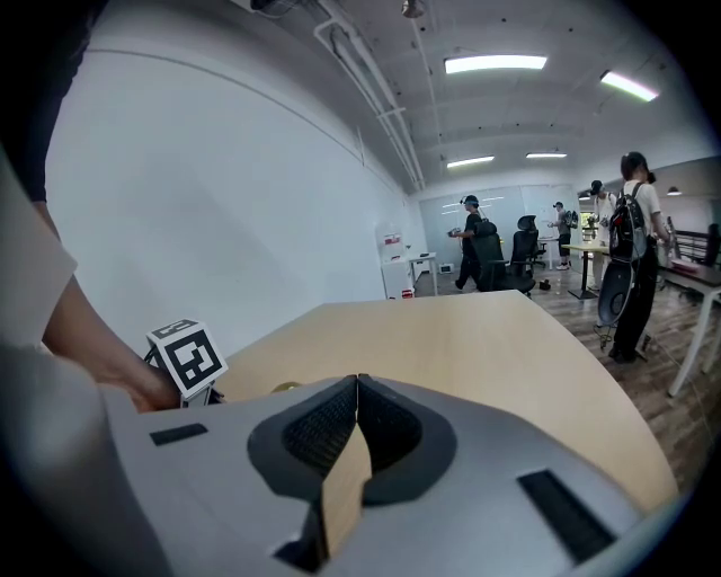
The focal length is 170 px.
Question: The surface at (455, 318) — depth?
Answer: That's 19.1 inches.

Question: Is the surface at (240, 245) out past 40 inches from the camera? Write 1 for yes and 0 for no.
Answer: 0

Question: What is the range offset of the surface at (365, 188) behind the surface at (320, 194)?
Answer: Depth difference is 26.8 inches.

Question: whether the surface at (283, 364) is farther from the viewer than the surface at (392, 153)
Write 1 for yes and 0 for no.
Answer: 0

Question: Could you estimate how far the surface at (207, 224) is from the camera?
Answer: Roughly 18.3 inches.

